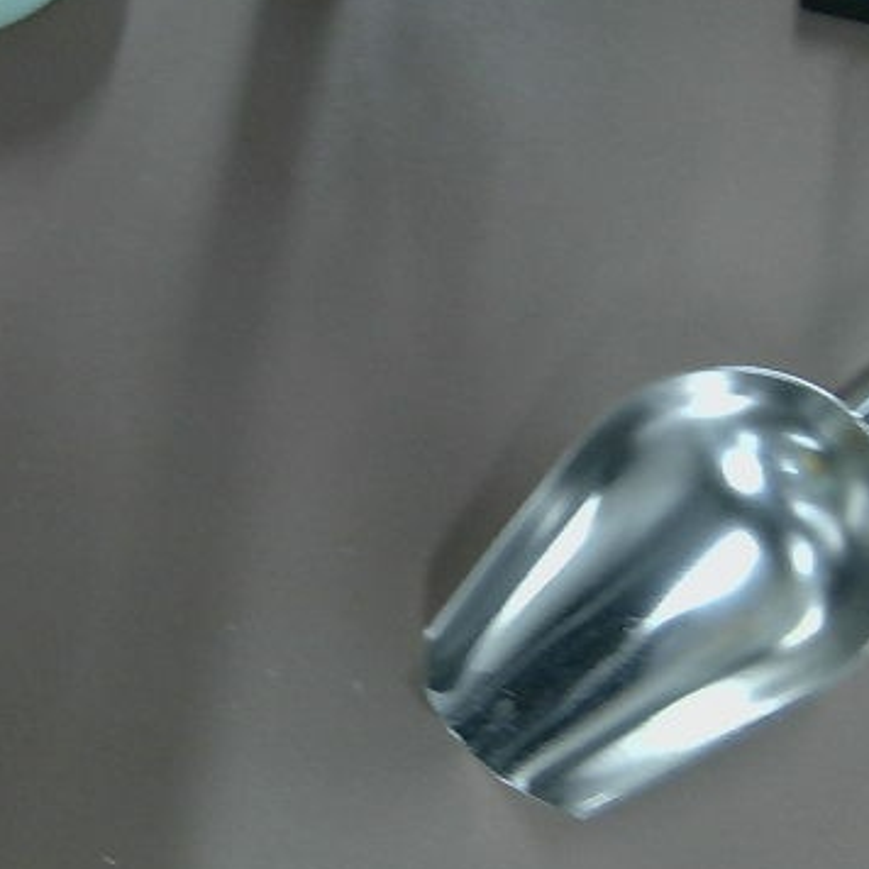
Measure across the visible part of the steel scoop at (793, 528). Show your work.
Real span ≈ 9.0 cm
Edges: (705, 368), (863, 655)
Apparent span = √((863 - 705)² + (655 - 368)²) = 328 px
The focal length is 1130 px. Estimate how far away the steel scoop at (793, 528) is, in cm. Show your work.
Depth = focal length × real span / apparent span = 1130 × 9.0 / 328 = 31.0 cm
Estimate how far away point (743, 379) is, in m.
0.32
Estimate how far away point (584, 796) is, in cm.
33.6
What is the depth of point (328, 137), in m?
0.37
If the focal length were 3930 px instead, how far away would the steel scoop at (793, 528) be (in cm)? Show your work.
Depth = focal length × real span / apparent span = 3930 × 9.0 / 328 = 107.8 cm
